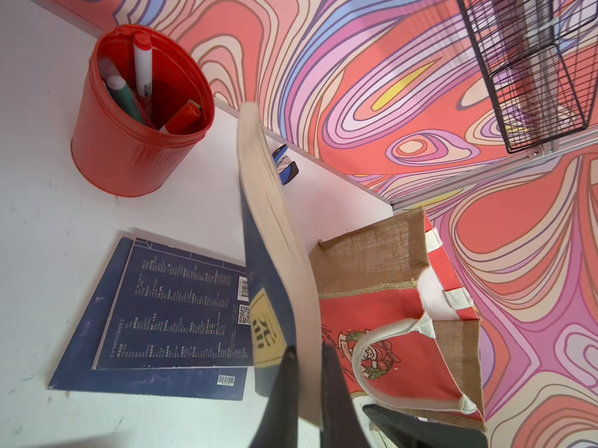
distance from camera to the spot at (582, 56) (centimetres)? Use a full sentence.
By my estimate, the spot at (582, 56) is 44.6 centimeters from the camera.
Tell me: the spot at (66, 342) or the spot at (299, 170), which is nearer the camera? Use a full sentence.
Between the spot at (299, 170) and the spot at (66, 342), the nearer to the camera turns out to be the spot at (66, 342).
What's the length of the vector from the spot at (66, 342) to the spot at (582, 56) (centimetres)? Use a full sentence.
Measured point to point, the spot at (66, 342) and the spot at (582, 56) are 87.5 centimeters apart.
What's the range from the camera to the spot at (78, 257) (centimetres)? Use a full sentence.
Along the camera's viewing axis, the spot at (78, 257) is 28.0 centimeters out.
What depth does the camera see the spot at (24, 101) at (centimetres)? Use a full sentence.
The depth of the spot at (24, 101) is 28.2 centimeters.
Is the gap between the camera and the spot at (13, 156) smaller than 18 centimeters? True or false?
false
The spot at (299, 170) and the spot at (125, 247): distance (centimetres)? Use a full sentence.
The Euclidean distance from the spot at (299, 170) to the spot at (125, 247) measures 38.3 centimeters.
